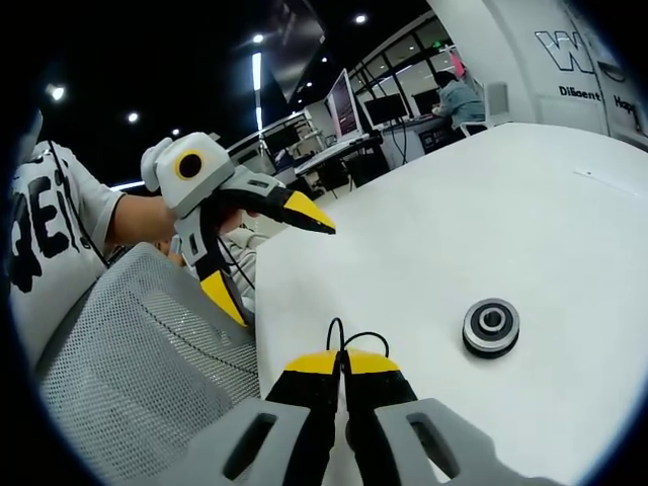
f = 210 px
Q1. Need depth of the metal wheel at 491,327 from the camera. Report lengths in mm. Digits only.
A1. 102

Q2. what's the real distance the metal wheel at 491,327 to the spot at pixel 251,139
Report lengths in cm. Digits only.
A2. 554.1

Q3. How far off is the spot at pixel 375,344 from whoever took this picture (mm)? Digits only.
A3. 158

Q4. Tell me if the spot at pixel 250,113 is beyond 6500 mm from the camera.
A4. Nope

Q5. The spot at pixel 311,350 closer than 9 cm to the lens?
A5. Nope

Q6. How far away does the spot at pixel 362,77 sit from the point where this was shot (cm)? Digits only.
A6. 339.6

